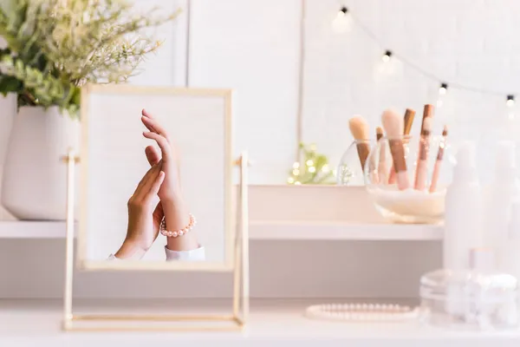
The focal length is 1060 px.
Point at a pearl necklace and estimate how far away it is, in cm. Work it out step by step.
Pixel: (361, 312)
Edges: (305, 311), (418, 312)
Size in pixels = sqrt((418 - 305)**2 + (312 - 311)**2) = 113 px
True size ~ 12.9 cm
Depth = focal length * true size / size in pixels = 1060 * 12.9 / 113 = 121.0 cm
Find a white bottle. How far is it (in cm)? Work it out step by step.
Pixel: (463, 212)
Edges: (458, 269), (469, 142)
Size in pixels = sqrt((469 - 458)**2 + (269 - 142)**2) = 127 px
True size ~ 14.4 cm
Depth = focal length * true size / size in pixels = 1060 * 14.4 / 127 = 120.2 cm
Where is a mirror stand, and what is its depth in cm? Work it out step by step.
Pixel: (160, 319)
Edges: (65, 279), (247, 274)
Size in pixels = sqrt((247 - 65)**2 + (279 - 274)**2) = 182 px
True size ~ 19.8 cm
Depth = focal length * true size / size in pixels = 1060 * 19.8 / 182 = 115.3 cm
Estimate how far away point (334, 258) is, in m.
1.392
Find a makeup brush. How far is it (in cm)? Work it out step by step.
Pixel: (396, 145)
Edges: (390, 109), (403, 189)
Size in pixels = sqrt((403 - 390)**2 + (189 - 109)**2) = 81 px
True size ~ 9.9 cm
Depth = focal length * true size / size in pixels = 1060 * 9.9 / 81 = 129.6 cm
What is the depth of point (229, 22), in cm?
137.6
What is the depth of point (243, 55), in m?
1.373
